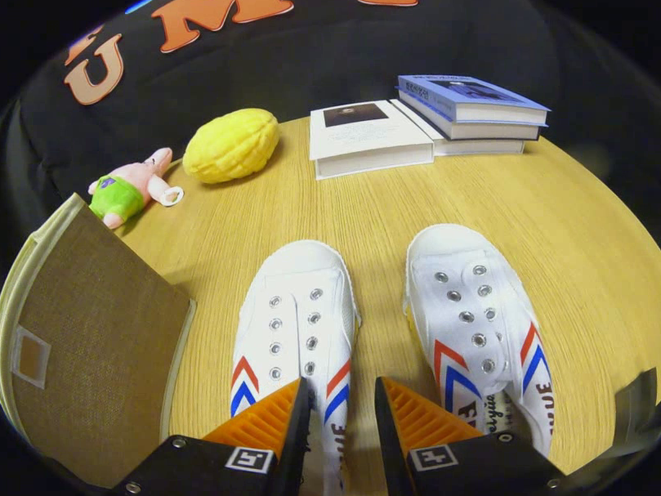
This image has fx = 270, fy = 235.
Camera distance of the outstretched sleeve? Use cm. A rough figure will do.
I can't see the outstretched sleeve here.

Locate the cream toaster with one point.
The camera can't see the cream toaster from here.

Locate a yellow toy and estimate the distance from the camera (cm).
column 232, row 145, 33 centimeters

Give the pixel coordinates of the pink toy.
column 131, row 189

